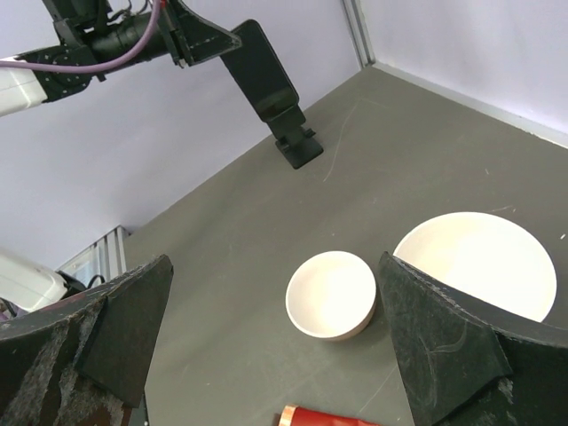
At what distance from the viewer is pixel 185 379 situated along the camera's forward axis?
0.51m

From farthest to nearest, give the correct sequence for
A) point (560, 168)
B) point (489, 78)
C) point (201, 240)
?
point (201, 240) → point (489, 78) → point (560, 168)

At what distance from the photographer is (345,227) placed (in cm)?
55.5

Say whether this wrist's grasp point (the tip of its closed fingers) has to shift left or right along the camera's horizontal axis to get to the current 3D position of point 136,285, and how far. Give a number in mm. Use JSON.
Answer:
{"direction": "left", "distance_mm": 44}

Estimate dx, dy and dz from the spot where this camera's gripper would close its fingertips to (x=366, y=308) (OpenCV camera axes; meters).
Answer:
(0.100, 0.087, 0.254)

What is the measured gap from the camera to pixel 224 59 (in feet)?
1.72

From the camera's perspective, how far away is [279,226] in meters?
0.62

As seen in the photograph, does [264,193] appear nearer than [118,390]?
No

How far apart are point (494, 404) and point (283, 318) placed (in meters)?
0.45

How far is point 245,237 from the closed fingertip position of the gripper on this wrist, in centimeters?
49.5

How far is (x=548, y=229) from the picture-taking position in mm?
421

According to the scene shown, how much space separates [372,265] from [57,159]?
0.65 meters

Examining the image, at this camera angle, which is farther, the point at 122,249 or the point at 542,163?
the point at 122,249

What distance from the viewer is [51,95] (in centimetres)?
42.2

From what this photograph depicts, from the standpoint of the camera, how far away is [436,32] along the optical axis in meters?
0.61

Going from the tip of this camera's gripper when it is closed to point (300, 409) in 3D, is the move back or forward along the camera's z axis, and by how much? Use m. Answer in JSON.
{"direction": "forward", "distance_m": 0.251}

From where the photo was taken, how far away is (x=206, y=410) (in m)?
0.47

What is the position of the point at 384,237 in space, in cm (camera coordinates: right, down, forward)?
(14.9, 3.2, 51.4)

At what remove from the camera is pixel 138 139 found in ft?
2.46

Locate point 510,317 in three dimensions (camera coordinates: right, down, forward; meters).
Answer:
(0.056, 0.025, 0.085)

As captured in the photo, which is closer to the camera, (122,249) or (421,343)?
(421,343)

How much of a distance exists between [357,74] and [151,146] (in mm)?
500

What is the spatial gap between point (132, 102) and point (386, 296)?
71.2cm

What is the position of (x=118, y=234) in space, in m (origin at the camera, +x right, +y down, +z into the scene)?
(-0.393, 0.045, 0.822)

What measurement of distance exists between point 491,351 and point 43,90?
20.15 inches

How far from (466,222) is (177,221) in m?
0.57

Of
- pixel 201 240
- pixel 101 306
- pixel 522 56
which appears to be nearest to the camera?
pixel 101 306
